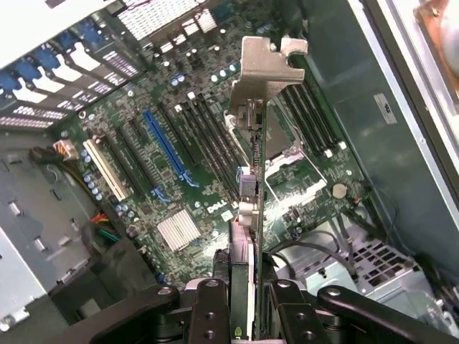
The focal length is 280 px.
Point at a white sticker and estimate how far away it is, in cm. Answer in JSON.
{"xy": [380, 98], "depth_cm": 25.3}
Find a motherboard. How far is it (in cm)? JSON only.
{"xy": [163, 150], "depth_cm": 36.4}
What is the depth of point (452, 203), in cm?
22.8
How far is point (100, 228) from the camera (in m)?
0.330
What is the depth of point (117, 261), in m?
0.300
